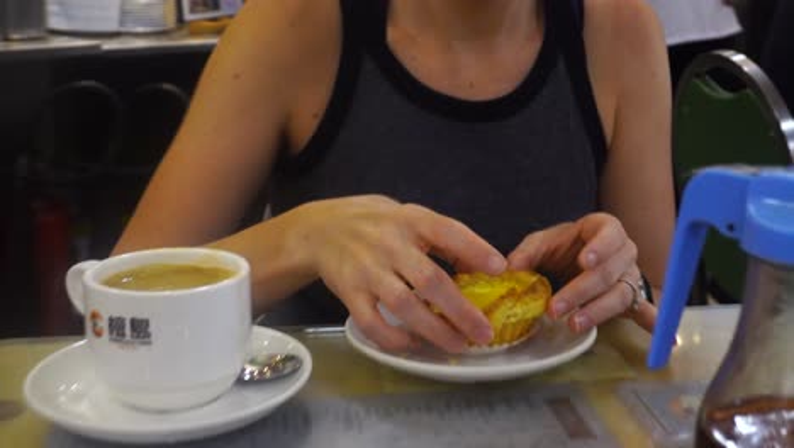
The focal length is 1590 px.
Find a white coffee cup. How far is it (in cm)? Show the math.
Location: (165, 330)
Opposite edges: (72, 302), (246, 341)
Span in the image = sqrt((246 - 72)**2 + (341 - 302)**2) = 178 px
True span ~ 9.7 cm
Depth = focal length * true span / span in the image = 1590 * 9.7 / 178 = 86.6 cm
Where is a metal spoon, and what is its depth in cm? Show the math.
Location: (268, 367)
Opposite edges: (238, 375), (301, 360)
Span in the image = sqrt((301 - 238)**2 + (375 - 360)**2) = 65 px
True span ~ 3.8 cm
Depth = focal length * true span / span in the image = 1590 * 3.8 / 65 = 93.0 cm
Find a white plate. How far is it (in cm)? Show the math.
Location: (482, 365)
Opposite edges: (353, 347), (591, 345)
Span in the image = sqrt((591 - 353)**2 + (347 - 345)**2) = 238 px
True span ~ 14.2 cm
Depth = focal length * true span / span in the image = 1590 * 14.2 / 238 = 94.9 cm
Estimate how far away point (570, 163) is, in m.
1.27
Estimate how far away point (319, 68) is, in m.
1.23
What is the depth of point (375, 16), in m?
1.24
